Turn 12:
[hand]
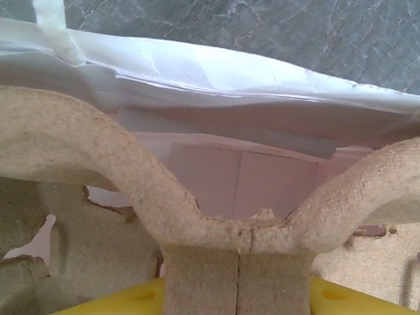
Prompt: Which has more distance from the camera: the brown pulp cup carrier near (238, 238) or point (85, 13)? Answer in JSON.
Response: {"answer": "point (85, 13)"}

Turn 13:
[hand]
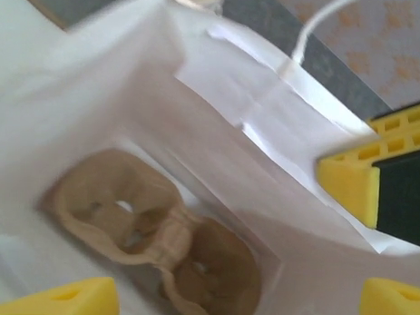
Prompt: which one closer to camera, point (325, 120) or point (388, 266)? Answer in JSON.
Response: {"answer": "point (325, 120)"}

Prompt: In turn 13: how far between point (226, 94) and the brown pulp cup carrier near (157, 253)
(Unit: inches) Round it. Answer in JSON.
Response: {"answer_in": 7}

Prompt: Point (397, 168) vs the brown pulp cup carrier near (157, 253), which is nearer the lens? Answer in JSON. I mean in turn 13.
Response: {"answer": "point (397, 168)"}

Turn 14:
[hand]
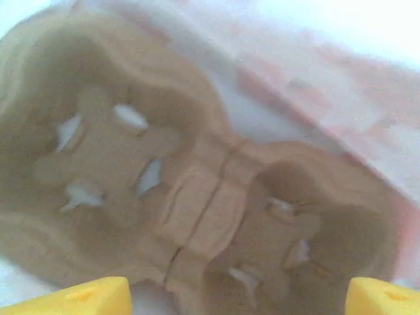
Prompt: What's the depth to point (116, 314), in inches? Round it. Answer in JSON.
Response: {"answer_in": 3}

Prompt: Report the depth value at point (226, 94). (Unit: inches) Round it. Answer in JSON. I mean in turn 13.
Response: {"answer_in": 7}

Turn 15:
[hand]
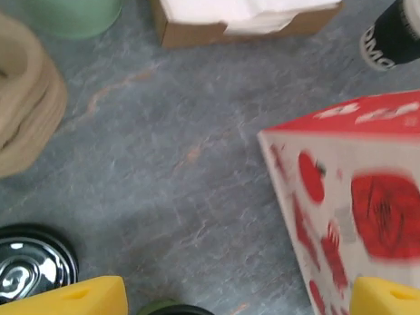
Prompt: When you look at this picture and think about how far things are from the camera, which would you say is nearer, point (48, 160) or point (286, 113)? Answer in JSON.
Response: {"answer": "point (48, 160)"}

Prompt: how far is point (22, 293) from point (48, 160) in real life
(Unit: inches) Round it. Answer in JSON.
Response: {"answer_in": 5}

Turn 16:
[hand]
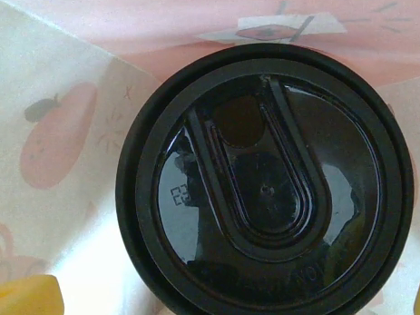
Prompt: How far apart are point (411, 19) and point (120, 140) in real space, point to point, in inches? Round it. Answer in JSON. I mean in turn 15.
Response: {"answer_in": 13}

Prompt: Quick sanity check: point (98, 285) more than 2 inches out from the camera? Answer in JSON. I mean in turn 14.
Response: {"answer": true}

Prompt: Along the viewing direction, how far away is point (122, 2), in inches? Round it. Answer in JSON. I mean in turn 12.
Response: {"answer_in": 13}

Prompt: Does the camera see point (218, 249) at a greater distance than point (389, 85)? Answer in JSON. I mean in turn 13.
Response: {"answer": false}

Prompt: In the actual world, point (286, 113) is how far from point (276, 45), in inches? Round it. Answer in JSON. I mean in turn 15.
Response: {"answer_in": 3}

